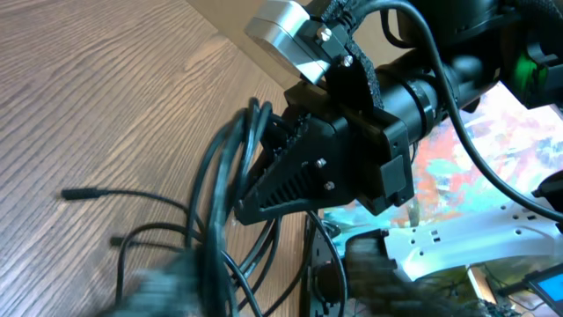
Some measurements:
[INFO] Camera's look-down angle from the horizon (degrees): 32
